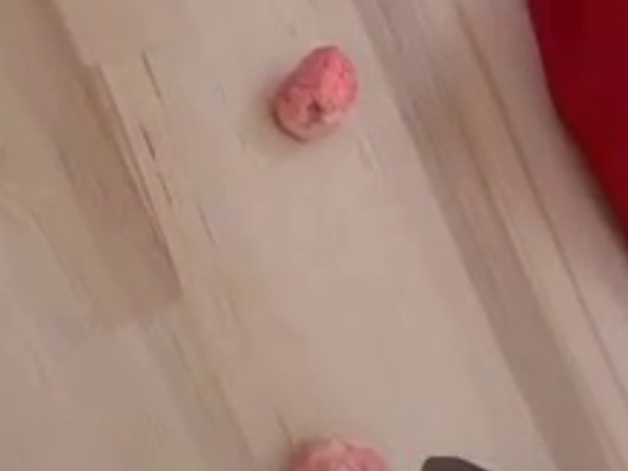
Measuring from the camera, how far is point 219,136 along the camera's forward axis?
293 mm

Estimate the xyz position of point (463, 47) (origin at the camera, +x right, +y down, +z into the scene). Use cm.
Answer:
(5.3, -6.9, 37.3)

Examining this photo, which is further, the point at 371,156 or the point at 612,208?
the point at 612,208

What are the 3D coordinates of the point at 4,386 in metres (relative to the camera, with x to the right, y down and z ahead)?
(-0.080, 0.039, 0.230)

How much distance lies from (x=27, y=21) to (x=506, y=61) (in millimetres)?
196

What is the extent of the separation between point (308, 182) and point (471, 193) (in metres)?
0.073

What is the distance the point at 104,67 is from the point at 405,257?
4.76 inches

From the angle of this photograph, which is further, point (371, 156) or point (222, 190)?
point (371, 156)

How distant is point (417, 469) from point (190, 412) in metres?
0.086

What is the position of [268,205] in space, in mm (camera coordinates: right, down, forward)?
(-16, -9, 298)

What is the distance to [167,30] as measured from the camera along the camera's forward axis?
0.292 metres

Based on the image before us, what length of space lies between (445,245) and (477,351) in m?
0.038

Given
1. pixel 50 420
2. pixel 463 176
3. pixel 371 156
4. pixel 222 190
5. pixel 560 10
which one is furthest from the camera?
pixel 560 10

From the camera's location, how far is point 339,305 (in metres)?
0.305

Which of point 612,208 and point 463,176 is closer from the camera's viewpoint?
point 463,176

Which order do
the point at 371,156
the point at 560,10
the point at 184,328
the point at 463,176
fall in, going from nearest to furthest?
the point at 184,328 → the point at 371,156 → the point at 463,176 → the point at 560,10

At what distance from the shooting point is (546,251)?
372 millimetres

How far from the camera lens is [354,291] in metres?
0.310

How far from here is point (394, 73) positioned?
0.347 meters

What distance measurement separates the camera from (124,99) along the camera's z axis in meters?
0.275

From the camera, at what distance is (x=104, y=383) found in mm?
248

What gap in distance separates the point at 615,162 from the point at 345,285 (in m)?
0.134

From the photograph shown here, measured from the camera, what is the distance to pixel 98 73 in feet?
0.893
